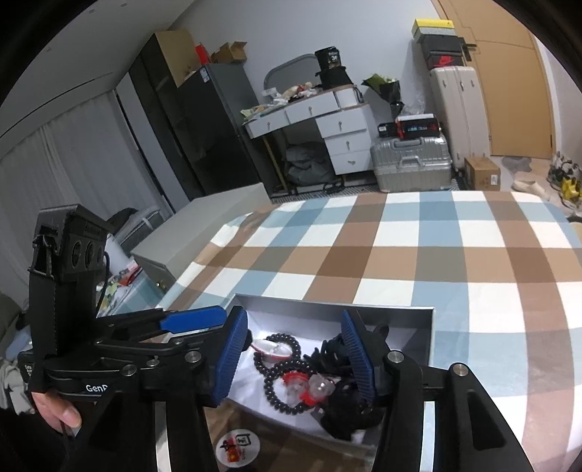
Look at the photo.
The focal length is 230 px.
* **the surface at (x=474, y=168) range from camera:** 89.9cm
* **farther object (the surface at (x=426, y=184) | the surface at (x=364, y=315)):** the surface at (x=426, y=184)
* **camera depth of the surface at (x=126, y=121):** 228.3cm
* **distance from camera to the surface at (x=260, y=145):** 197.5cm
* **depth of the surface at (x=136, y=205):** 276.8cm
